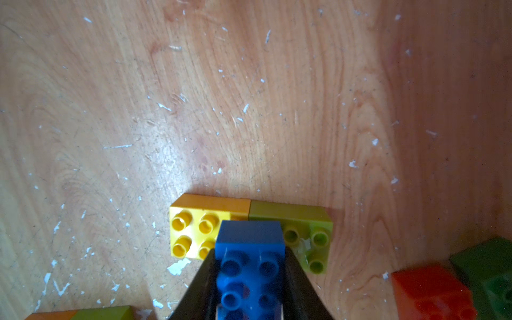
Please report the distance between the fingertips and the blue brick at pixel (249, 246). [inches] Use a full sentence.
The Euclidean distance from the gripper fingertips to the blue brick at pixel (249, 246) is 0.9 in.

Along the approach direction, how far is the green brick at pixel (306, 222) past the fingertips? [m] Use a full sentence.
Along the gripper's pointing direction, the green brick at pixel (306, 222) lies ahead of the fingertips by 0.016 m.

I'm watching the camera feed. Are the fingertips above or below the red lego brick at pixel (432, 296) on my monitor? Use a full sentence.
The fingertips appear above the red lego brick at pixel (432, 296) in the 2D image.

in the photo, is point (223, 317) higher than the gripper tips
No.

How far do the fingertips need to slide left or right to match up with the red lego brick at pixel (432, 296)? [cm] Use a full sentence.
Relative to the jaws, the side-to-side position of the red lego brick at pixel (432, 296) is 10.6 cm right.

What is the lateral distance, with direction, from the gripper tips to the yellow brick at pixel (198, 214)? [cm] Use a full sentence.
Laterally, the yellow brick at pixel (198, 214) lies away from the gripper tips by 3.3 cm left.

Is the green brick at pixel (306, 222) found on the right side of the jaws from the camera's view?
Yes

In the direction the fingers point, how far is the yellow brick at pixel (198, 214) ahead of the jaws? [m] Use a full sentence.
Along the tool axis, the yellow brick at pixel (198, 214) sits beyond the tool tip by 0.020 m.

